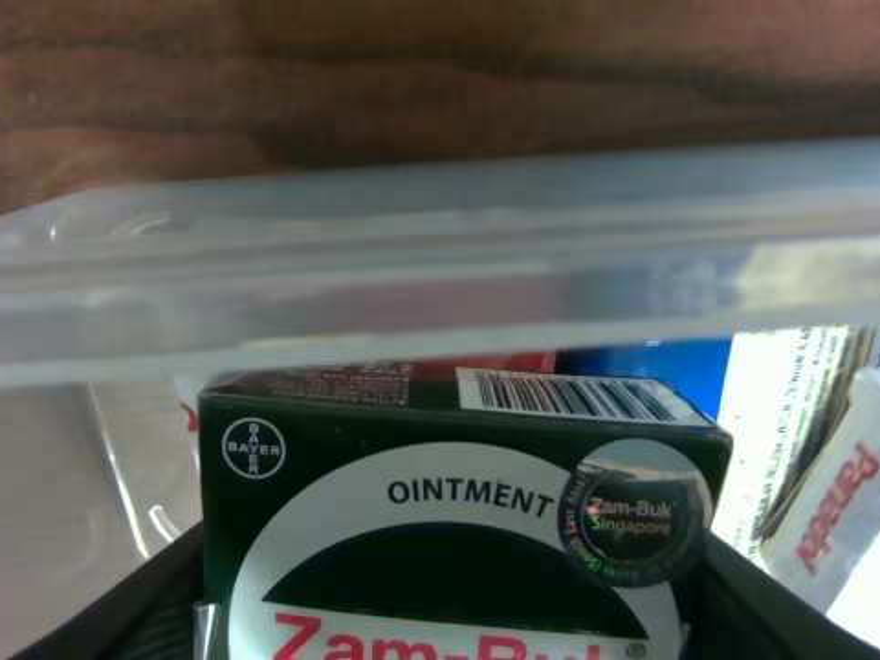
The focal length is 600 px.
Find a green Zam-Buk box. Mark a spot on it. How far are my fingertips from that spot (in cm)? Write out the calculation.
Where the fingertips would meet: pixel (423, 542), depth ≈ 9.5 cm
Green Zam-Buk box: pixel (457, 512), depth ≈ 7.0 cm
Ahead = object depth − fingertip depth = 7.0 − 9.5 = -2.5 cm
Right of the fingertips ≈ 0.4 cm
Down from the fingertips ≈ -1.3 cm
Straight-line distance = √(ahead² + right² + down²) = √((-2.5)² + 0.4² + (-1.3)²) = 2.8 cm
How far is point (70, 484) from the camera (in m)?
0.155
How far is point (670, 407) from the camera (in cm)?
7.6
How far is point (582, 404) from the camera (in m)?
0.074
